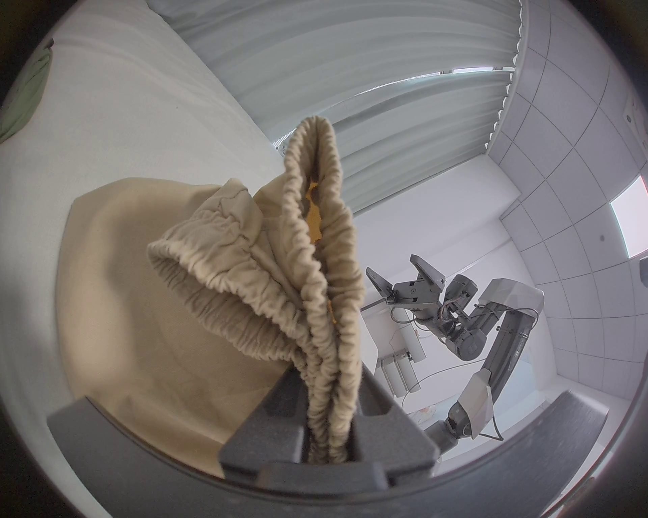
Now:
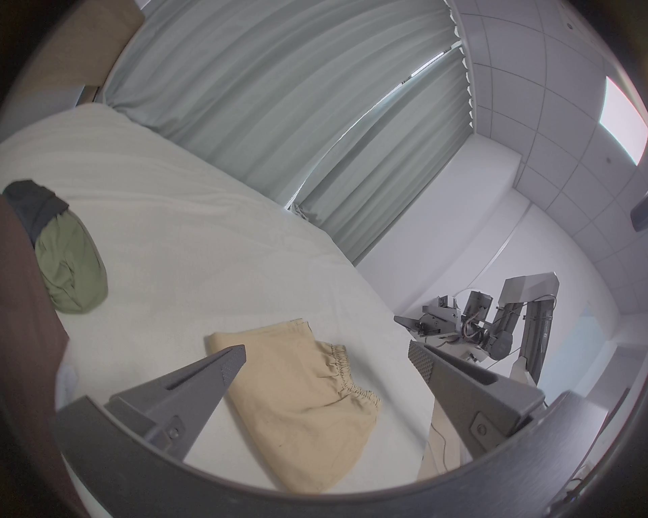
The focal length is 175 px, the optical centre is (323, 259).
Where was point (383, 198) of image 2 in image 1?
[377, 175]
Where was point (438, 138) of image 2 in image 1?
[452, 141]
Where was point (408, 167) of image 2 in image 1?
[412, 155]
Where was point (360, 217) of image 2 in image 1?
[347, 185]
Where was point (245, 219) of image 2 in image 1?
[222, 124]
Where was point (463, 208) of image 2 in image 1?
[448, 216]
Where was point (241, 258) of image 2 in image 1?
[196, 149]
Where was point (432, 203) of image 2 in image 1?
[420, 199]
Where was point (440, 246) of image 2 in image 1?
[414, 242]
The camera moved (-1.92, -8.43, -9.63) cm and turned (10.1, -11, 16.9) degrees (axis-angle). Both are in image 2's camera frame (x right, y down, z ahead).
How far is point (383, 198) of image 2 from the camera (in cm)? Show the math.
Match in image 1: (377, 175)
Lens distortion: too large to triangulate
Estimated depth ≈ 178.2 cm
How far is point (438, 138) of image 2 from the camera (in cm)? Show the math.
Match in image 1: (452, 141)
Lens distortion: too large to triangulate
Estimated depth ≈ 150.9 cm
